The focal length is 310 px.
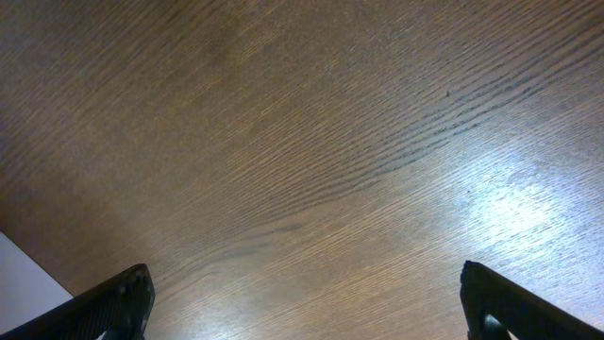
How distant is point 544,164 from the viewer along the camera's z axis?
22.8 centimetres

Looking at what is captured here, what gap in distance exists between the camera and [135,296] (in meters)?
0.088

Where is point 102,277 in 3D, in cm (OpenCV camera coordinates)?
(-19.9, 10.9, 30.7)

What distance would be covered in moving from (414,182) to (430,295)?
11.4 centimetres

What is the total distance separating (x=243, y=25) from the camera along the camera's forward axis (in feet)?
0.699

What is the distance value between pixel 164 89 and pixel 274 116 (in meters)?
0.087

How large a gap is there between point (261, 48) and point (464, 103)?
0.493 feet

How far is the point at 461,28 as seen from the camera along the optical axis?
0.662 ft

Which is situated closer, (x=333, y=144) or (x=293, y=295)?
(x=333, y=144)

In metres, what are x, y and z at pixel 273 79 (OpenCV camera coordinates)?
(-0.019, -0.065, 0.224)

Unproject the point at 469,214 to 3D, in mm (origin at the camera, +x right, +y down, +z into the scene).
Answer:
(139, 37, 248)

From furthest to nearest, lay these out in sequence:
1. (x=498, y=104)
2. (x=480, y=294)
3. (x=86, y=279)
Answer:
(x=86, y=279), (x=498, y=104), (x=480, y=294)

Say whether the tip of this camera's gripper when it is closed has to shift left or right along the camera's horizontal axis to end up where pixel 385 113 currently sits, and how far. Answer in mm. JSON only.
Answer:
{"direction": "right", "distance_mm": 64}

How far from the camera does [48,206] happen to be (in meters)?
0.282

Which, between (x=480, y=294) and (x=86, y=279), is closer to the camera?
(x=480, y=294)

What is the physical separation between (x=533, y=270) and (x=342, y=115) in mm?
214

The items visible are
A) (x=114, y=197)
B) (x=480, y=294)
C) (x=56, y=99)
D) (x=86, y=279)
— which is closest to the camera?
(x=480, y=294)

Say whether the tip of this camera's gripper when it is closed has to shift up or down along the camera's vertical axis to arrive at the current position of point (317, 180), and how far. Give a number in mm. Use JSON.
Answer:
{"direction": "up", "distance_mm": 25}

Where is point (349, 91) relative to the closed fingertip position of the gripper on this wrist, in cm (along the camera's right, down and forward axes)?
(3.7, -9.1, 12.8)

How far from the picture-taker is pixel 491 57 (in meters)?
0.206

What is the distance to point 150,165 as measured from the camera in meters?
0.258

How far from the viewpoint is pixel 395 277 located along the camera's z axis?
275 mm

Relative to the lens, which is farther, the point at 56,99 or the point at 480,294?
the point at 56,99

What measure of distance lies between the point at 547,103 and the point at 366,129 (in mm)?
126

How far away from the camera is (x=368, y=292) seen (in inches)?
11.16

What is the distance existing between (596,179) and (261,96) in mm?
260

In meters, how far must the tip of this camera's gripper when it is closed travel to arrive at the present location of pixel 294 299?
0.220
